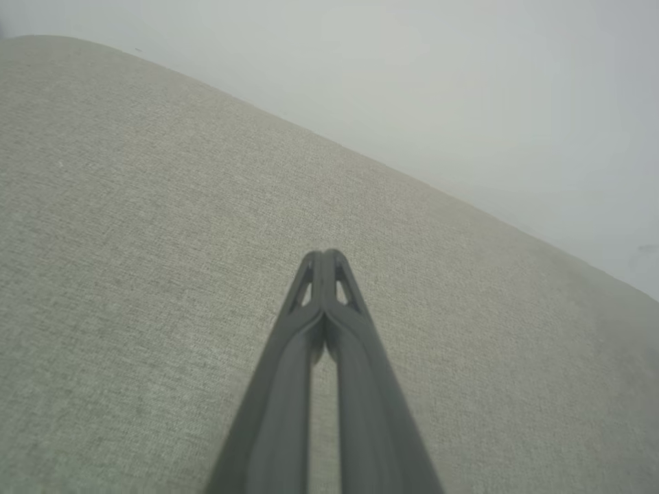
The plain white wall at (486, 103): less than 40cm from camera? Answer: no
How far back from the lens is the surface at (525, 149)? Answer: roughly 61.0cm
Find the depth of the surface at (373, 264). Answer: roughly 28.3cm
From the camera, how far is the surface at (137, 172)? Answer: roughly 25.4cm
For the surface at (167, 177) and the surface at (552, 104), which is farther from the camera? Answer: the surface at (552, 104)
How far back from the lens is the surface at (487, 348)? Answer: roughly 26.8cm
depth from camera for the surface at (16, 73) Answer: roughly 29.4cm
